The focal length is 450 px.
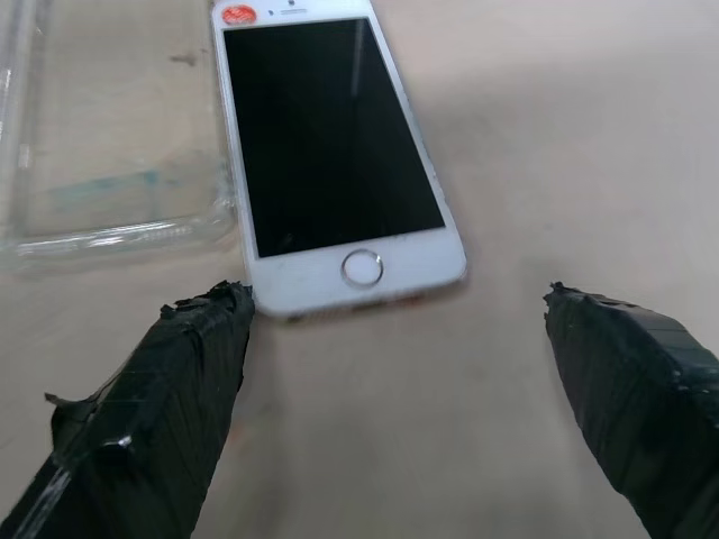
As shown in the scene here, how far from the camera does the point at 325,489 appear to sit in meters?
0.09

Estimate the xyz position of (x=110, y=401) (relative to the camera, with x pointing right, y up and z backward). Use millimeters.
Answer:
(-33, -18, -60)

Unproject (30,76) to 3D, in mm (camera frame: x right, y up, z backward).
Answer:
(-100, 59, -135)

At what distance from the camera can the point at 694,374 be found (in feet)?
0.20

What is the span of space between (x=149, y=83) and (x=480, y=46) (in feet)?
0.36

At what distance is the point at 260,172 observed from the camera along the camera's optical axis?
0.12 m

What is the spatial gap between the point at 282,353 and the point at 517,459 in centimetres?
5.8

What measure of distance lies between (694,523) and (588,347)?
2.9cm

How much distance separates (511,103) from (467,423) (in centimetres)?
10.3

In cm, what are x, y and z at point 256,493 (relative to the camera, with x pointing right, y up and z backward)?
(-2.0, -4.6, -9.0)

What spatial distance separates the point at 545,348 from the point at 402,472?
1.82 inches

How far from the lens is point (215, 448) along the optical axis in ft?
0.25

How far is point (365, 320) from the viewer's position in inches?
4.29

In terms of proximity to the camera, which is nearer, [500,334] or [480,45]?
[500,334]

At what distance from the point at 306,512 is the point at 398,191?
0.08 m

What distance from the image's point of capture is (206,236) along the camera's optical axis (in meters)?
0.12

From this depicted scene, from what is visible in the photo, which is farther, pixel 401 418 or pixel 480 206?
pixel 480 206

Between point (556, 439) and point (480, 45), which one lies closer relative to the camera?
point (556, 439)

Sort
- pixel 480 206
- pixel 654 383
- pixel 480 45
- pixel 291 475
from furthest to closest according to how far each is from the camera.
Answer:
pixel 480 45, pixel 480 206, pixel 291 475, pixel 654 383

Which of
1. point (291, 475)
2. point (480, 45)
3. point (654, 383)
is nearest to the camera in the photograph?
point (654, 383)

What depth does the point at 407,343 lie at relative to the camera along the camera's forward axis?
0.353 ft

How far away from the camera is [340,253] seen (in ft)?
0.36

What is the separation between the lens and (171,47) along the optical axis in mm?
145
